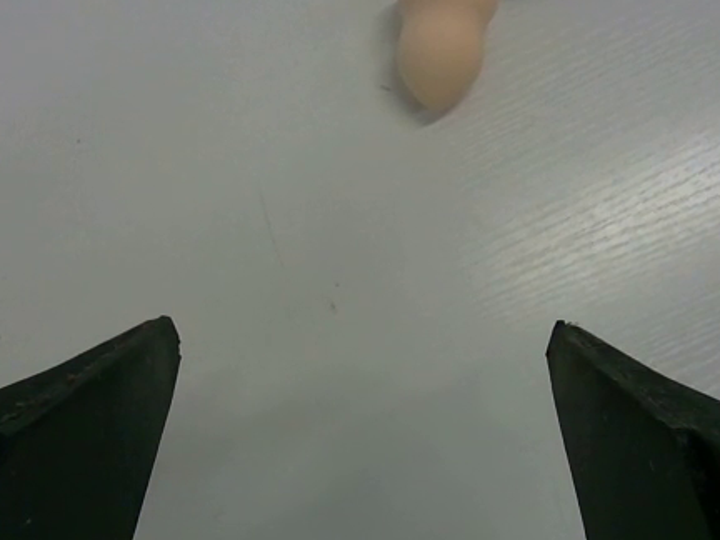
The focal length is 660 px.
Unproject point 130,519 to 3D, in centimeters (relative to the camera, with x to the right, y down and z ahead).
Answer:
(-4.4, 4.8, 12.8)

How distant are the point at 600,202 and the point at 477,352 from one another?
0.077 metres

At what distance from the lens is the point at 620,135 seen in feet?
0.841

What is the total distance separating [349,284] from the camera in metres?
0.265

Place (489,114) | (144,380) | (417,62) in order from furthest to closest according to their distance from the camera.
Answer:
1. (489,114)
2. (417,62)
3. (144,380)

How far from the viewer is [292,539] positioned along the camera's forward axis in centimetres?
25.7

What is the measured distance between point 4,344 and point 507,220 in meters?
0.216

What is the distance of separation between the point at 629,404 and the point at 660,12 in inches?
8.67

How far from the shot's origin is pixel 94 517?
112 mm

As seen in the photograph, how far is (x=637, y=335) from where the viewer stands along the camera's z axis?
24.8 centimetres

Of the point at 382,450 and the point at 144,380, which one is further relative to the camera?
the point at 382,450

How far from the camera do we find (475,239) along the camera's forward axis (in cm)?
26.0

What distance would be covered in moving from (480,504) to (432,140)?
14.5cm

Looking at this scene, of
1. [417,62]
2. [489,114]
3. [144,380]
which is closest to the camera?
[144,380]

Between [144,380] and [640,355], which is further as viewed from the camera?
[640,355]

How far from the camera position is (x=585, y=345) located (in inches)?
4.89

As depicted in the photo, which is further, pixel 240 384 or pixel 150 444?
pixel 240 384

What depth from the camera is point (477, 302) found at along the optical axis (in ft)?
0.844

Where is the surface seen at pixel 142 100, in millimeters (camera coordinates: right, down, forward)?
(-94, -73, 285)

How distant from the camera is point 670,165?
0.253m

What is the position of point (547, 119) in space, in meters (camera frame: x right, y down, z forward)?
(0.077, -0.061, 0.261)

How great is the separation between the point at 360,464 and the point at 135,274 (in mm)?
121

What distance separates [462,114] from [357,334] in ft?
0.327
